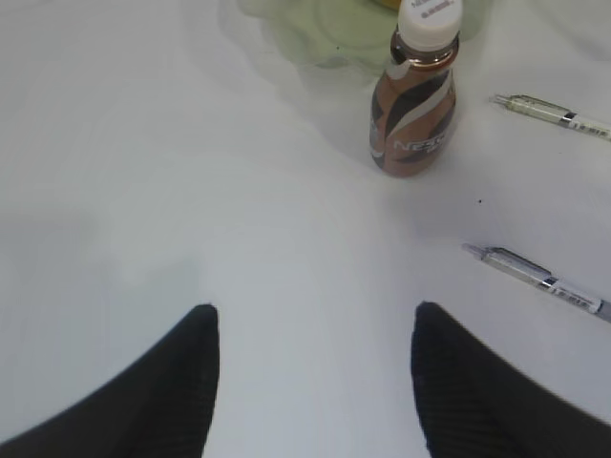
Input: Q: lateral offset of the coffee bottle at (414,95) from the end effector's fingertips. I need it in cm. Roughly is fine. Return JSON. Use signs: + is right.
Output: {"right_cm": 6}
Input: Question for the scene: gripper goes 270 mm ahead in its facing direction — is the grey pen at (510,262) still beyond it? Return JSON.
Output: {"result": false}
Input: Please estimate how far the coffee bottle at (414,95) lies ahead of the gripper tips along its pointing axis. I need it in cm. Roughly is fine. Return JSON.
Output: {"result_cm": 19}
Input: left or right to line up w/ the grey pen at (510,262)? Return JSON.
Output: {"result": "right"}
